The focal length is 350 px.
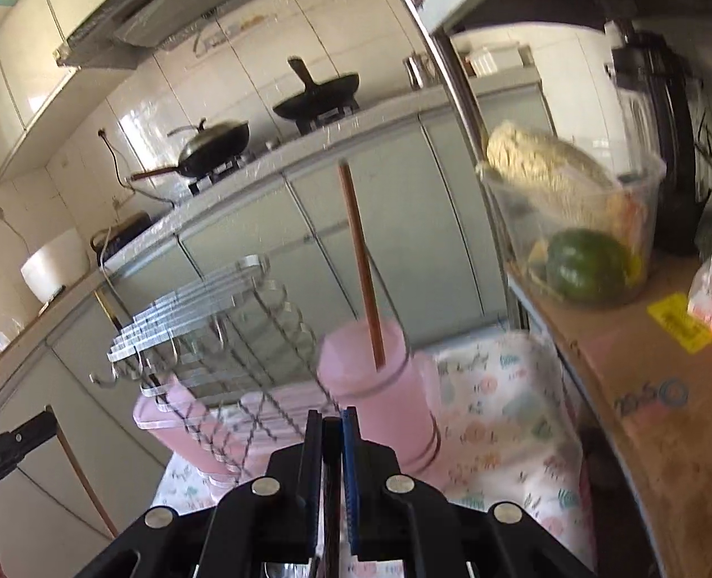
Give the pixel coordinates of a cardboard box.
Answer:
(673, 429)

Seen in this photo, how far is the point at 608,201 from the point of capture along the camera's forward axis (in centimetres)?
30.4

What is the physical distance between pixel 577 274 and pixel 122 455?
3.986 feet

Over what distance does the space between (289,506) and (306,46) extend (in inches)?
60.31

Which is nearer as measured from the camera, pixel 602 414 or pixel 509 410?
pixel 602 414

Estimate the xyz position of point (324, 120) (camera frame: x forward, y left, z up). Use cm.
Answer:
(108.1, 9.7, 58.1)

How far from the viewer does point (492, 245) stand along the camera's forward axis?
3.211 ft

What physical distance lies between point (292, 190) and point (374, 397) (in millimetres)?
807

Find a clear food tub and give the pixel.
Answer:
(577, 221)

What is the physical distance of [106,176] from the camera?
1358 mm

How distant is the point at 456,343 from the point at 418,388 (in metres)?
0.967

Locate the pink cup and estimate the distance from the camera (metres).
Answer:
[381,401], 0.204 metres

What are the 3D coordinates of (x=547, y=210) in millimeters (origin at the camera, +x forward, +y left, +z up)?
(374, -236, 104)

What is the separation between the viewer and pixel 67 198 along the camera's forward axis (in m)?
1.380

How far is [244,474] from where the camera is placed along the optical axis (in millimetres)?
318

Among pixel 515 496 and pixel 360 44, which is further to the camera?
pixel 360 44

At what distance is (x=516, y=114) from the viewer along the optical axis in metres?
0.789

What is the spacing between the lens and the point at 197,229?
0.954 metres

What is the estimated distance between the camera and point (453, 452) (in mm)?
293

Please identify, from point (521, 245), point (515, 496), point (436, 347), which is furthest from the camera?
point (436, 347)

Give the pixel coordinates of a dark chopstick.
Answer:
[331,541]
